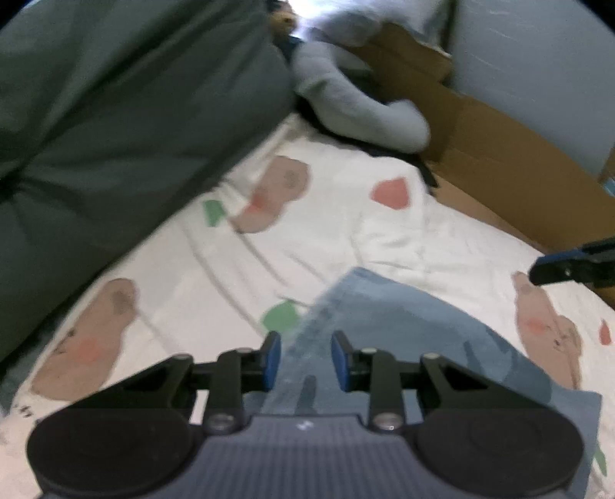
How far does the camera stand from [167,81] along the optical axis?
10.98 inches

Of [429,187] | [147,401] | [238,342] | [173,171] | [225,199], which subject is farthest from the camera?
[429,187]

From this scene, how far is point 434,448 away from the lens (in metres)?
0.046

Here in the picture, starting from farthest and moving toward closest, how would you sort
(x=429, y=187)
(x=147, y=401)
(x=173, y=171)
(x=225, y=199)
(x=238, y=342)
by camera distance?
(x=429, y=187)
(x=225, y=199)
(x=173, y=171)
(x=238, y=342)
(x=147, y=401)

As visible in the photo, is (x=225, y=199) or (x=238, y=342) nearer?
(x=238, y=342)

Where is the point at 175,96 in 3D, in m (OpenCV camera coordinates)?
(-0.171, -0.233, 0.299)

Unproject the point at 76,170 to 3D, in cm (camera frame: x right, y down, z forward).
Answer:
(-27.9, -12.3, 25.0)

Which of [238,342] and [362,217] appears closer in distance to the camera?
[238,342]

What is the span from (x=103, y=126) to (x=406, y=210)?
17.63 inches

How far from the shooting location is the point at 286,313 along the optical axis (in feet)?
1.043

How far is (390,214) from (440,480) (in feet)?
1.330

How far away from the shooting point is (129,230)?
34.7cm

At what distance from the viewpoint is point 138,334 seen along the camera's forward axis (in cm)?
29.3

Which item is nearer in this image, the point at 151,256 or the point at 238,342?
the point at 238,342

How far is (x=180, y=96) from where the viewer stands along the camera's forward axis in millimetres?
304

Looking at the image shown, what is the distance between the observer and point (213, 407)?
0.212ft

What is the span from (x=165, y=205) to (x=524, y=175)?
2.277 ft

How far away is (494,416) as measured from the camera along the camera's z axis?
0.051 meters

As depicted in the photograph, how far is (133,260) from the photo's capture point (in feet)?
1.168

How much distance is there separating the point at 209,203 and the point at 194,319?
19.8cm

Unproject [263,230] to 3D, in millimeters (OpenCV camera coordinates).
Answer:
(-54, -56, 393)

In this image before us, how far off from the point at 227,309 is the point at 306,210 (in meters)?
0.182
